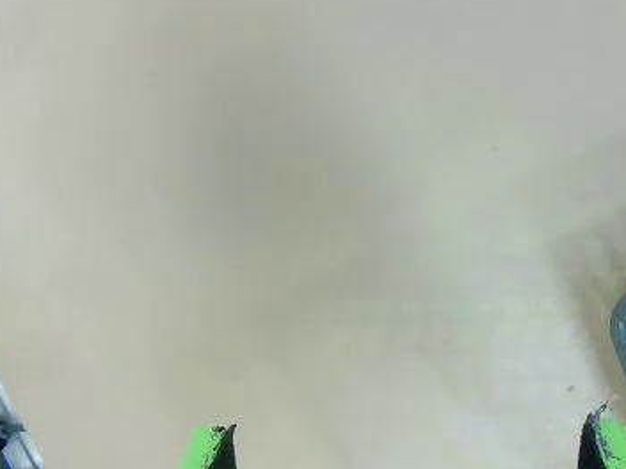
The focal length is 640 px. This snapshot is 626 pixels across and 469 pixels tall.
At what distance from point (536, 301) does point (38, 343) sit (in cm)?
26.5

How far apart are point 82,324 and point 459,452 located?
207mm

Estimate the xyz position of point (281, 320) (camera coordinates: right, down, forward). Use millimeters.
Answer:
(-16, 42, 317)

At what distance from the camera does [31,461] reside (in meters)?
0.479

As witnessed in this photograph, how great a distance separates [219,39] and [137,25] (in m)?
0.047

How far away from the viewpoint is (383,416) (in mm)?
313

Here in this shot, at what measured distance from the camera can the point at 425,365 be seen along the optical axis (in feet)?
1.020

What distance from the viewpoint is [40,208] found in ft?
1.077

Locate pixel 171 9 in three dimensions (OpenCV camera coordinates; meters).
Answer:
(-0.077, -0.118, 0.323)

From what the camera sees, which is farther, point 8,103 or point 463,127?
point 8,103

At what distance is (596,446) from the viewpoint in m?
0.109

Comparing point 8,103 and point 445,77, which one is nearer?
point 445,77

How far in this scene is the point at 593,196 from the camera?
0.998 feet

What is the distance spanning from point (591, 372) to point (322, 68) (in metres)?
0.208

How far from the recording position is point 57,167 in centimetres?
32.8

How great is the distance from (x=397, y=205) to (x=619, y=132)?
0.123 metres

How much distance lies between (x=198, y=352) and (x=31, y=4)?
21.7cm

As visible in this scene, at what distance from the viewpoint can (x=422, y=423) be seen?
1.021 feet

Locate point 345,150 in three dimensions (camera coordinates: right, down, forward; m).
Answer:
(0.016, -0.041, 0.315)

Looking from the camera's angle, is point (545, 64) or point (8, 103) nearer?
point (545, 64)

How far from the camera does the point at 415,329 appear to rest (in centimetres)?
31.1
